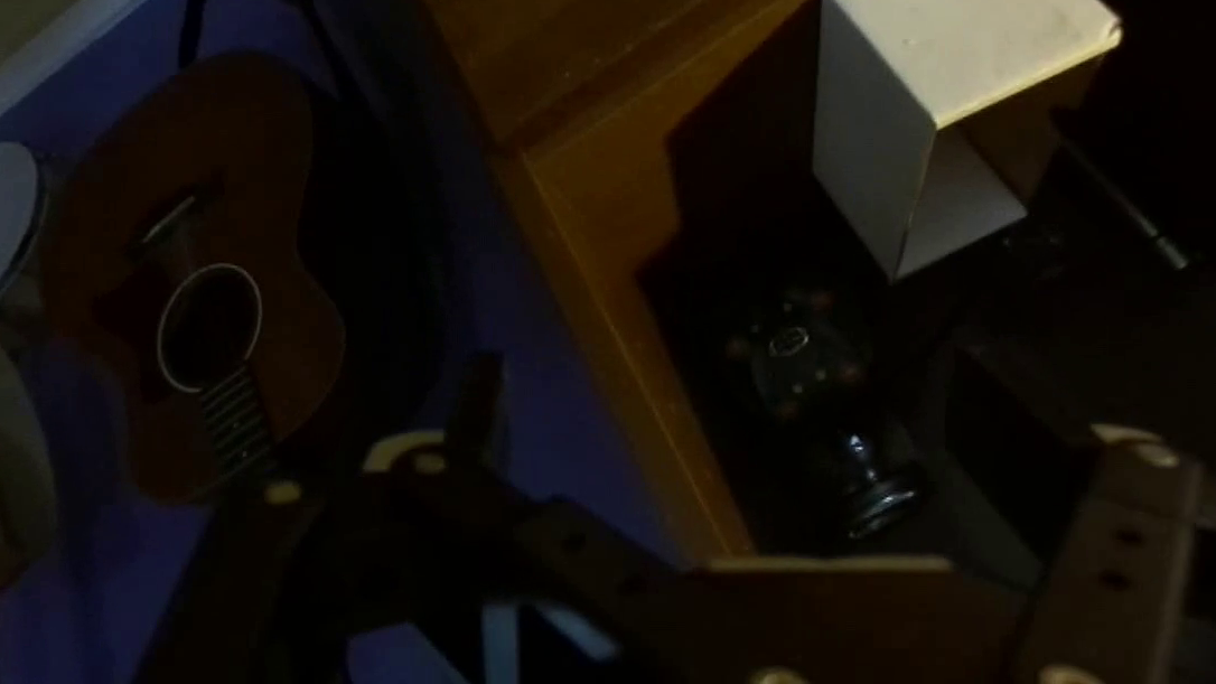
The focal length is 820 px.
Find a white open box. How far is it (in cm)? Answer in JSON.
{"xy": [966, 25], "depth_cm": 32.9}
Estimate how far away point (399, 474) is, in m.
0.11
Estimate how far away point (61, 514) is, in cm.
96.9
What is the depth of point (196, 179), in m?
0.81
